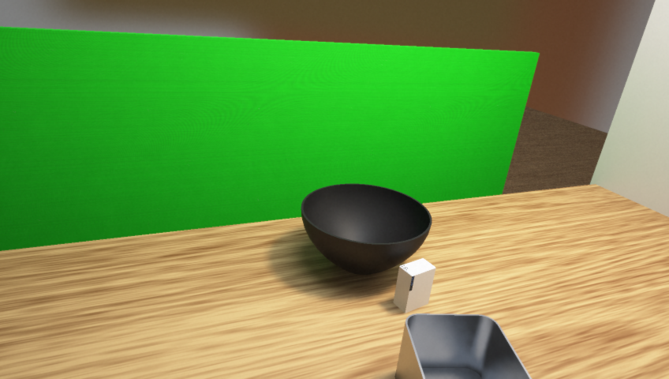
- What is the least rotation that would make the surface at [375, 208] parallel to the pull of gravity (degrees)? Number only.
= 27
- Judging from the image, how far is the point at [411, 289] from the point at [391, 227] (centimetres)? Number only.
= 15
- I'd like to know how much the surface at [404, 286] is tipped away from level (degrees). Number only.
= 90
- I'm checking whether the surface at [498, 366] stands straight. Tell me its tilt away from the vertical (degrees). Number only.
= 0
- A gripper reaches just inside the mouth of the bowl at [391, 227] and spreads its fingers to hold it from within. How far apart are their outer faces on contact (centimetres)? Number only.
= 17
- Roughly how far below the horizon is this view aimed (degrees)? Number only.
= 24
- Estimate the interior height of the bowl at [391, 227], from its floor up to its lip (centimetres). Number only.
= 8
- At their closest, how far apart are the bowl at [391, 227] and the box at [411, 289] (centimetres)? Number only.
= 1
